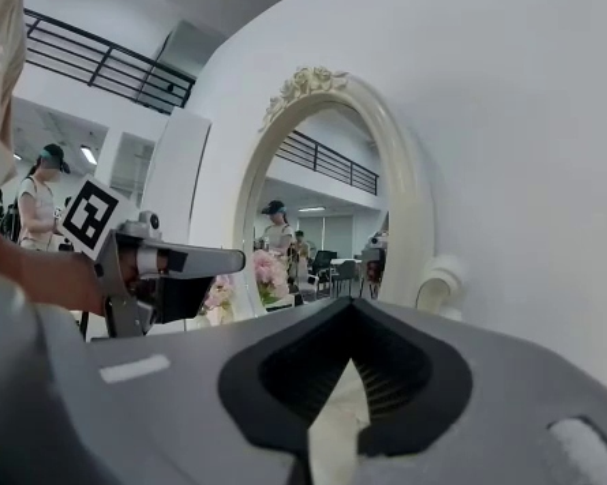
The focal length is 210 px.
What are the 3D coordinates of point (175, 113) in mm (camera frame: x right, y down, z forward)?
(-816, -720, 1042)

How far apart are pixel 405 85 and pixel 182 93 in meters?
3.988

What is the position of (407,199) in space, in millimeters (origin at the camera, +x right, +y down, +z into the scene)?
(122, -49, 220)

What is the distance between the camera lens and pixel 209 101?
1.369 m

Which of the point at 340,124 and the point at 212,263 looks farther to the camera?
the point at 340,124

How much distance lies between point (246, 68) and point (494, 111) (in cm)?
116.1

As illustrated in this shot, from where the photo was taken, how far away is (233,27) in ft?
7.920

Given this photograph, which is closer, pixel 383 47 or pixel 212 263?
pixel 212 263

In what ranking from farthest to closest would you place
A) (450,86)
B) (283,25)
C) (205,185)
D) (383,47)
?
1. (205,185)
2. (283,25)
3. (383,47)
4. (450,86)

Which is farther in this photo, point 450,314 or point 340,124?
point 340,124

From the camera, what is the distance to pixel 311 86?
0.360 metres

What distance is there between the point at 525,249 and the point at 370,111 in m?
0.283

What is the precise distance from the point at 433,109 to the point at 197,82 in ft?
11.798

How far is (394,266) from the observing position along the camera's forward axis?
235mm

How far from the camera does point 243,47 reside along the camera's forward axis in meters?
1.024

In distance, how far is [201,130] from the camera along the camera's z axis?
116.7 centimetres

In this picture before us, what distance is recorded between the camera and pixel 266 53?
0.688 m

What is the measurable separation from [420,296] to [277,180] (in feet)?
1.544

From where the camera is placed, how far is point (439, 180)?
0.212 metres

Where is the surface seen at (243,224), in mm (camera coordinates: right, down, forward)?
(-172, -49, 599)

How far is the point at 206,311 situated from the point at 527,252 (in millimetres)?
693

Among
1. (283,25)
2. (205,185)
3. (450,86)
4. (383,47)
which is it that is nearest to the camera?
(450,86)

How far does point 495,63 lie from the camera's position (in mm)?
136
